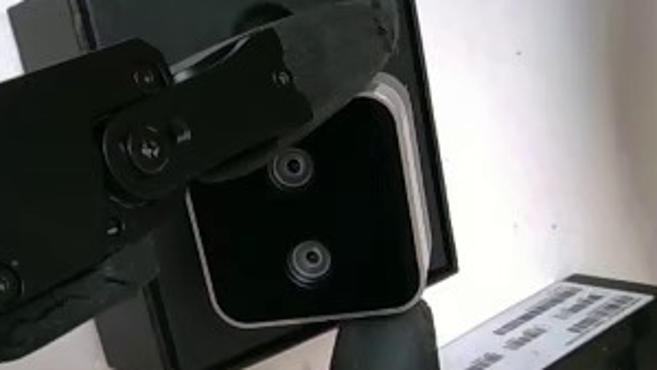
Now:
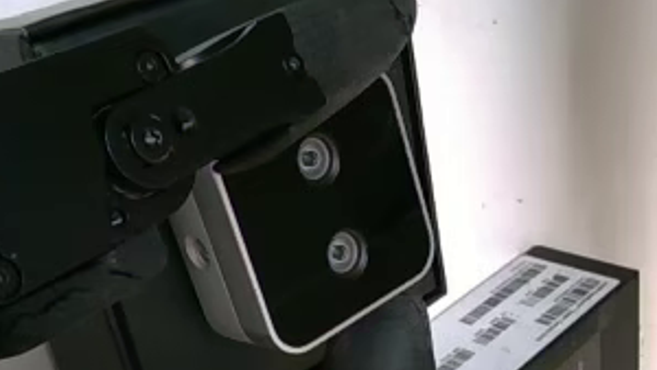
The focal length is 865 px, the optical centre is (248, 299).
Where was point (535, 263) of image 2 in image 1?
[572, 287]
